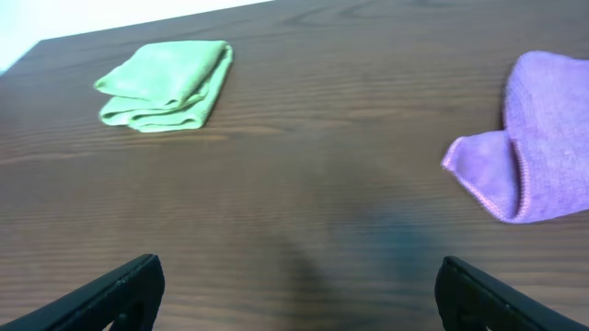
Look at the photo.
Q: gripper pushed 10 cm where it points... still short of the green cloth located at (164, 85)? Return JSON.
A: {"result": true}
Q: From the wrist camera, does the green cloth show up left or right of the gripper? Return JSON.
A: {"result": "left"}
